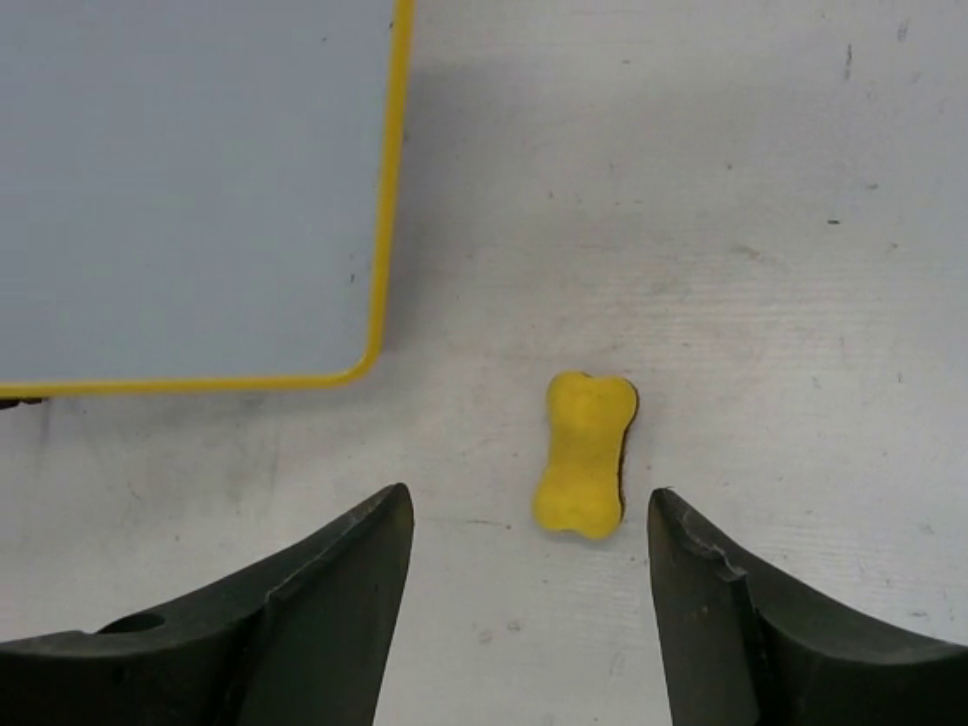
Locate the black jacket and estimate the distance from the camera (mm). I'd need a view that shows the black jacket, and this one doesn't.
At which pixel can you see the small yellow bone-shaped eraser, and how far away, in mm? (584, 455), 306 mm
